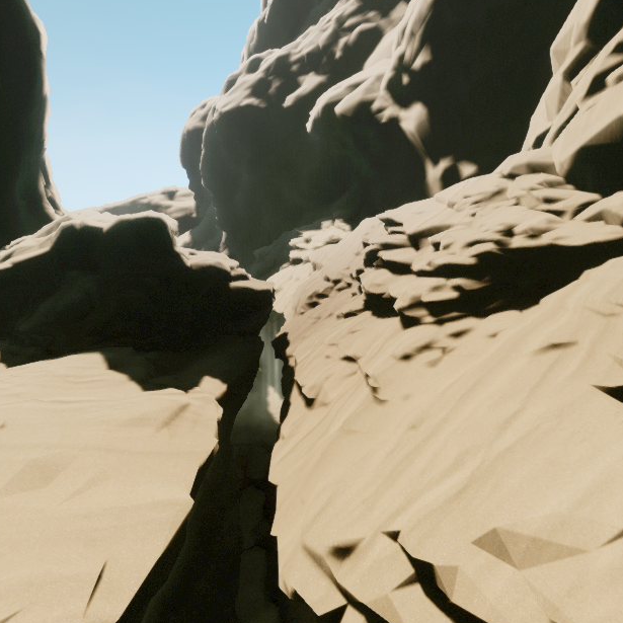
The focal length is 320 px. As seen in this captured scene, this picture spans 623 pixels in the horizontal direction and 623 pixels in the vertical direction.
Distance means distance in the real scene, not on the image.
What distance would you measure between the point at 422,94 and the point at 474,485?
29178mm

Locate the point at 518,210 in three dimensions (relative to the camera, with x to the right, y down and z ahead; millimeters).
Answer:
(6271, -3073, 9771)

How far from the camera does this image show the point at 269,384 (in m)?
33.2

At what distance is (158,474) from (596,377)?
7.70 metres

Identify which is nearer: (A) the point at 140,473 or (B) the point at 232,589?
(A) the point at 140,473

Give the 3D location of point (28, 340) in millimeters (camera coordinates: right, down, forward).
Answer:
(-10905, 1131, 12609)

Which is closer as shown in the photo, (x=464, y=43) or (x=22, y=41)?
(x=22, y=41)

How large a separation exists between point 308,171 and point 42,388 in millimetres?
37392

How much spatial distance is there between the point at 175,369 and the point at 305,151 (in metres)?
37.3

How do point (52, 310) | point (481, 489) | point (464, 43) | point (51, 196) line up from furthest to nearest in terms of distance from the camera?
point (51, 196) → point (464, 43) → point (52, 310) → point (481, 489)

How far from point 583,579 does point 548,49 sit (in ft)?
94.1

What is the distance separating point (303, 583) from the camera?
17.9ft

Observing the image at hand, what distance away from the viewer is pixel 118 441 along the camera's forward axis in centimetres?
621

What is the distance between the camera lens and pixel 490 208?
10.7 m

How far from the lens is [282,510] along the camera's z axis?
7.54 meters

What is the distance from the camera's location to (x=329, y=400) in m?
9.50

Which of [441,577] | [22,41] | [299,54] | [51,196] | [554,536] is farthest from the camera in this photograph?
[299,54]

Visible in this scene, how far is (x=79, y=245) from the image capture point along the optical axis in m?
12.3

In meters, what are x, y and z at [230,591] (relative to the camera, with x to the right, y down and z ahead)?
(-2.58, 8.91, 10.37)

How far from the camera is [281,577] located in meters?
5.99

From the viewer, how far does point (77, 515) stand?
468 centimetres

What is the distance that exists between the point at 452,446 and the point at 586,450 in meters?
1.93
